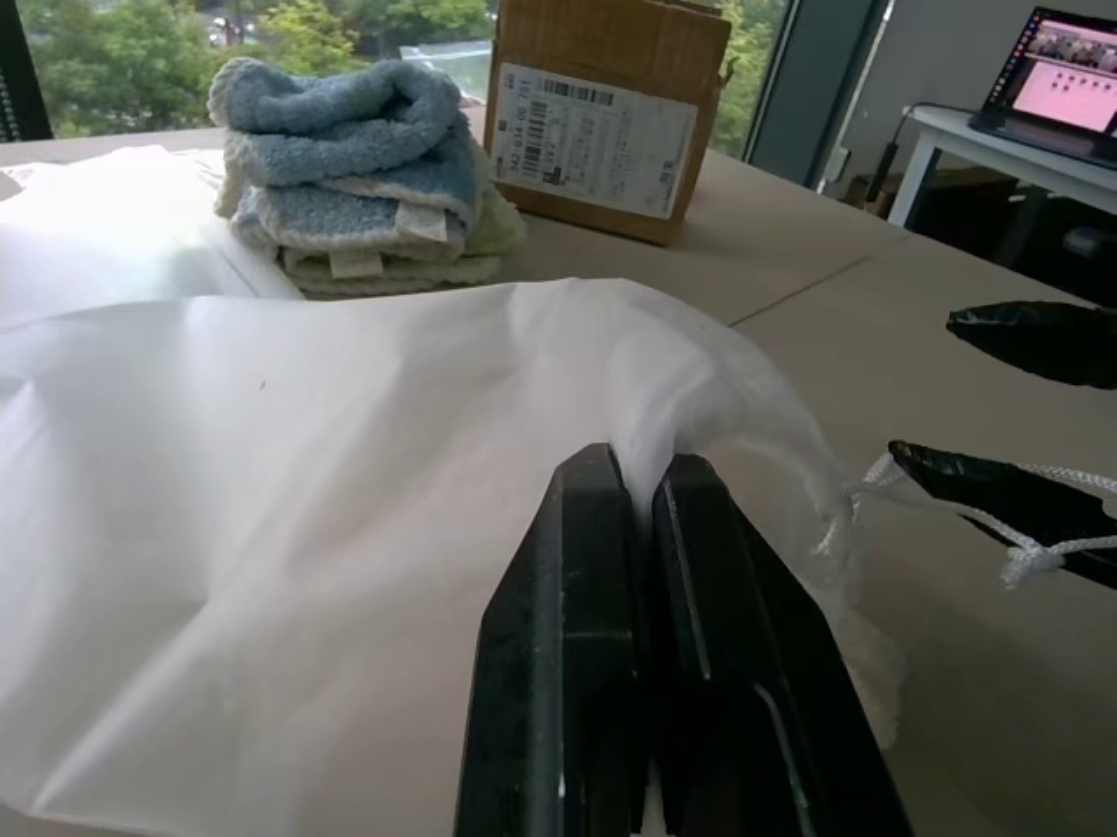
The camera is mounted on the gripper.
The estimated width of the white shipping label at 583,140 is 2.7 in.
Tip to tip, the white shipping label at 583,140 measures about 4.8 in.
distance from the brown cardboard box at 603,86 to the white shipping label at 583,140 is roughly 1.3 in
